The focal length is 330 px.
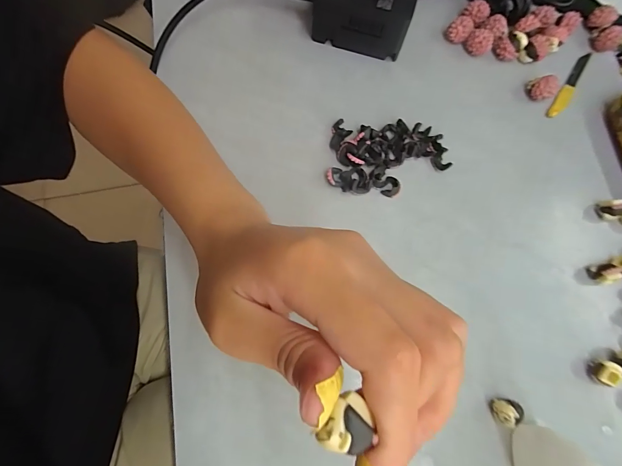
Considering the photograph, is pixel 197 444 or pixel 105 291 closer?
pixel 197 444

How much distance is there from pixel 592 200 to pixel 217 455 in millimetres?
328

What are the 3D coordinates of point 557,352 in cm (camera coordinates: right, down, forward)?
(17.4, 8.5, 23.6)

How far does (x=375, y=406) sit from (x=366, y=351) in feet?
0.045

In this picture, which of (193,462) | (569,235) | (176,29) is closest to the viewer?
(193,462)

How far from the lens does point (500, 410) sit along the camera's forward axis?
211 mm

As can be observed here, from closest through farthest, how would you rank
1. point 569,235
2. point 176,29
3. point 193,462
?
point 193,462 → point 569,235 → point 176,29

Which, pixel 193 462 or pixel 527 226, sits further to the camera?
pixel 527 226

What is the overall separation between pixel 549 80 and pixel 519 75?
2.7 cm

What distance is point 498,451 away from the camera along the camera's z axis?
215 millimetres

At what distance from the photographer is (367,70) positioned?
0.943 feet

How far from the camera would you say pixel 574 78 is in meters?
0.289

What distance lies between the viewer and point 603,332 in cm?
24.2

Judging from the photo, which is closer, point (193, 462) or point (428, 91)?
point (193, 462)

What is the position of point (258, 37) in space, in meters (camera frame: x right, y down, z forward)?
(-0.046, -0.172, 0.293)

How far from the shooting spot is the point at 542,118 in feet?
0.918

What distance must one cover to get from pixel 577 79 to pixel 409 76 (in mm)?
145

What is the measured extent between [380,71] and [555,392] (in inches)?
10.91

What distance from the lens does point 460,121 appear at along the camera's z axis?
0.275 meters

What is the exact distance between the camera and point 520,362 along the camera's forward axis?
0.767 ft

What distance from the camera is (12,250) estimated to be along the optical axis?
242 mm

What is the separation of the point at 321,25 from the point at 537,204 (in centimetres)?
22.5

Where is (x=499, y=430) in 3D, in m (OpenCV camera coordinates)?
(0.123, 0.129, 0.218)
